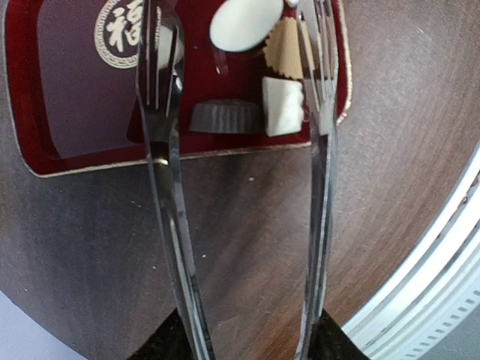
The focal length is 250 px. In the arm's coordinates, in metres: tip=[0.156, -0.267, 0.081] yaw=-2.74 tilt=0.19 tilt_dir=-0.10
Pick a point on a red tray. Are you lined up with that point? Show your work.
Red tray: pixel (76, 112)
Where the gripper would land: (268, 232)
Gap right in the image ~ -0.138 m
Gap up in the image ~ 0.084 m
Image right, in the arm's axes = (cos(yaw), sin(yaw)) = (cos(-2.74), sin(-2.74)) = (-0.920, -0.391)
Image up, in the arm's axes = (-sin(yaw), cos(yaw)) = (0.391, -0.920)
Move = gap right * image right + gap up * image up = -0.138 * (-0.920, -0.391) + 0.084 * (0.391, -0.920) = (0.160, -0.023) m
Goal = tip + move = (0.156, -0.267) + (0.160, -0.023) = (0.316, -0.290) m
Distance to move = sqrt(0.160**2 + (-0.023)**2) = 0.162 m
Lined up (within 0.02 m)? 0.162 >= 0.02, so no
